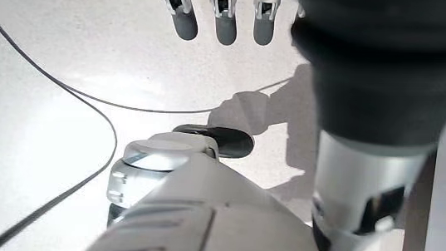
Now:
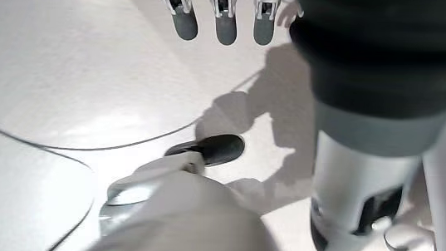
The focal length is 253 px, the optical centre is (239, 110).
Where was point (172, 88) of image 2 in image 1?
[200, 68]
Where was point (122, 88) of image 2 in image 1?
[154, 53]
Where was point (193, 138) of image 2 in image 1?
[206, 123]
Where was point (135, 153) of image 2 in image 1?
[146, 119]
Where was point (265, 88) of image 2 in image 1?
[290, 97]
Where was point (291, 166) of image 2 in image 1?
[292, 182]
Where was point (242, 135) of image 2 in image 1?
[254, 136]
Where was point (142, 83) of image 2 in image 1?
[174, 55]
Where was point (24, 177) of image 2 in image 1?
[35, 108]
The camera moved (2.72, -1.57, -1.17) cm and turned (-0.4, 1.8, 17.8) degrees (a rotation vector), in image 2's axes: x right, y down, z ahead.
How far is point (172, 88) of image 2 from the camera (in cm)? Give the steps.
Same point in image 1: (200, 68)
Lens distortion: small
Corrected for the turn = (200, 68) rotated by (0.4, -1.8, -17.8) degrees = (181, 81)
Disparity in x = 181 - 172 = 9 px, too small to triangulate
Depth by eye ~ 66.4 cm
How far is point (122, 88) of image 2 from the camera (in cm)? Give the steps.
Same point in image 1: (154, 53)
Lens distortion: small
Corrected for the turn = (154, 53) rotated by (0.4, -1.8, -17.8) degrees = (131, 81)
Disparity in x = 131 - 122 = 9 px, too small to triangulate
Depth by eye ~ 64.1 cm
